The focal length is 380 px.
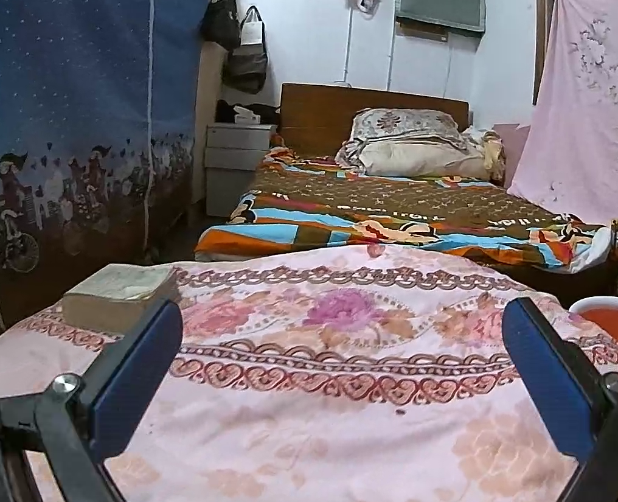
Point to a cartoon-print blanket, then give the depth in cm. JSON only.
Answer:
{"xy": [406, 224], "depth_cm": 114.6}

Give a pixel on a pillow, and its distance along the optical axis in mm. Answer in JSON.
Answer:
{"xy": [406, 142], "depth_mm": 2136}

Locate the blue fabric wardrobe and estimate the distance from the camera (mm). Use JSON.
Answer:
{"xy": [41, 84], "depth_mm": 622}

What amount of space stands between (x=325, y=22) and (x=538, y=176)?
1864 millimetres

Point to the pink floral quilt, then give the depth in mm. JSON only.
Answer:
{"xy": [320, 431], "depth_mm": 219}

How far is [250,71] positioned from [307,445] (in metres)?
2.646

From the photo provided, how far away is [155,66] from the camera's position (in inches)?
47.08

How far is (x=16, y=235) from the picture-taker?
2.080ft

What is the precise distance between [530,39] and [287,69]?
171.3 cm

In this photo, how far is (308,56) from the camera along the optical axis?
2478mm

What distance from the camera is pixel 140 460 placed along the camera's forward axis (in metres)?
0.173

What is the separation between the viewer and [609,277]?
81.3cm

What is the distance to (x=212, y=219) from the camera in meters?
2.315

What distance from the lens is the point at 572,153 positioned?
4.622 feet

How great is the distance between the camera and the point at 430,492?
163mm

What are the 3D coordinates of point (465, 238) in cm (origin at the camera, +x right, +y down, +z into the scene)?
(45.3, -2.9, 102.2)

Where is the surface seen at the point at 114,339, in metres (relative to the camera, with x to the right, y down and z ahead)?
(-0.170, 0.082, 0.290)

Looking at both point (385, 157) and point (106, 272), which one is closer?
point (106, 272)

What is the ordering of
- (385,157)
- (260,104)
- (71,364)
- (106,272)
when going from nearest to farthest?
(71,364), (106,272), (385,157), (260,104)

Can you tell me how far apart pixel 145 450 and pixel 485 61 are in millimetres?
2948

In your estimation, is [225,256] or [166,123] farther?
[166,123]
